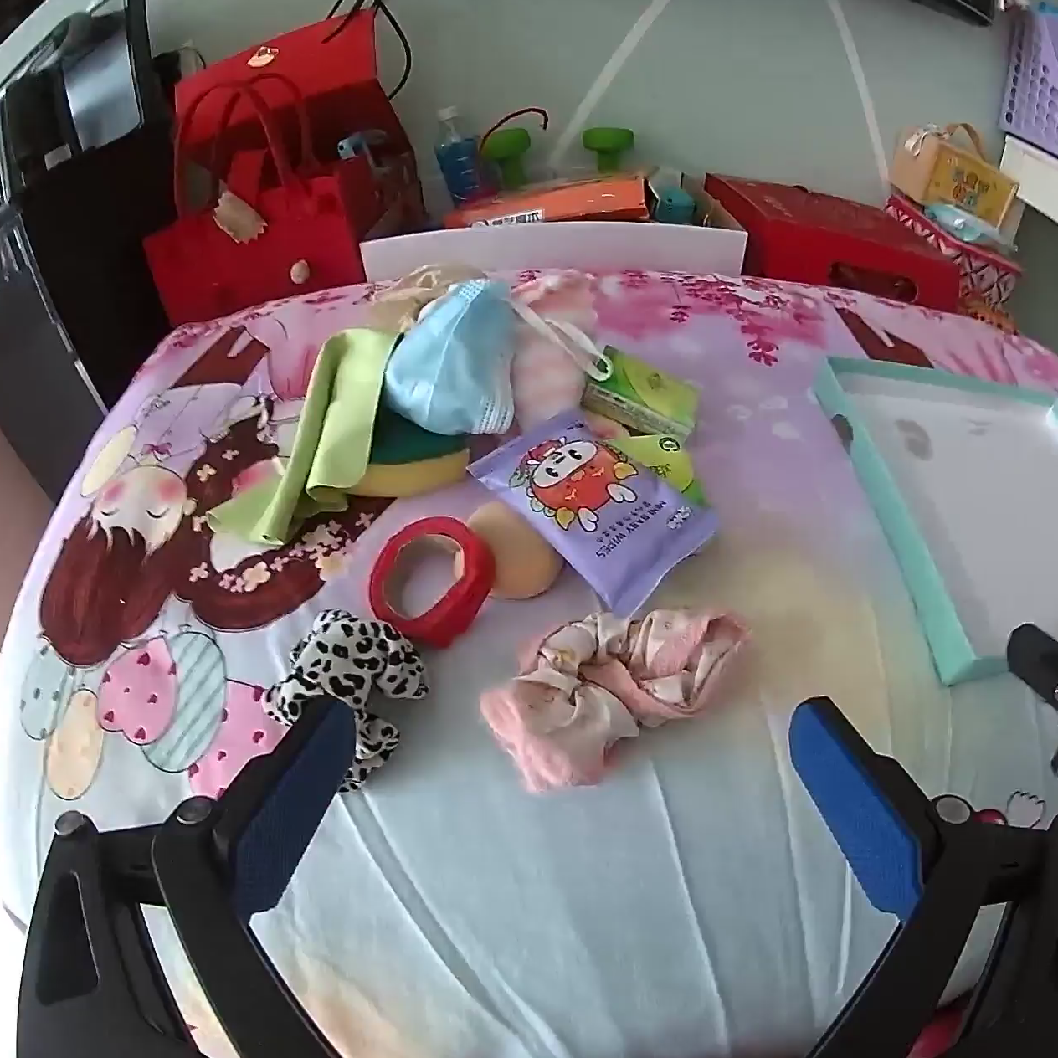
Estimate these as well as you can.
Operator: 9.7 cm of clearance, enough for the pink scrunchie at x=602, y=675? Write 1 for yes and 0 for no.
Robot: 1
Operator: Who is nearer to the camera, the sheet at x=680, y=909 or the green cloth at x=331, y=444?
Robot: The sheet
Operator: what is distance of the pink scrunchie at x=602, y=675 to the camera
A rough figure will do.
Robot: 18 cm
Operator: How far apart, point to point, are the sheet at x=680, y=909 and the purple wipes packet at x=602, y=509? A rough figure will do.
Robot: 16 cm
